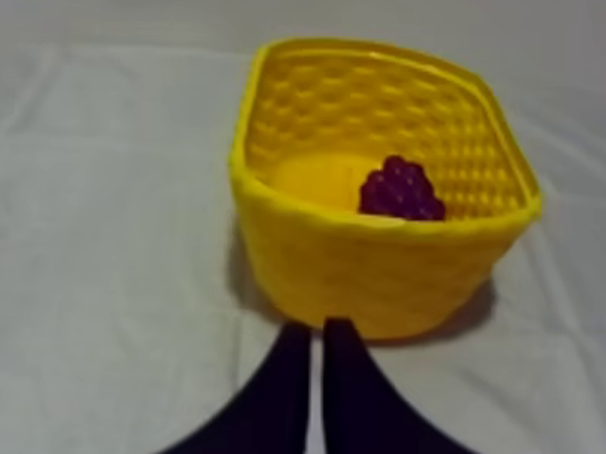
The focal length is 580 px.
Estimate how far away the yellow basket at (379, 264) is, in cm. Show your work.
Real span: about 16.3 cm
Edge pixels: (229, 157), (527, 226)
Span in pixels = sqrt((527 - 229)^2 + (226 - 157)^2) = 306 px
Depth = focal length * real span / span in pixels = 580 * 16.3 / 306 = 30.9 cm
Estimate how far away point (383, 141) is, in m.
0.49
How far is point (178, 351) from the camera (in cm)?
32.4
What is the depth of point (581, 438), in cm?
31.6
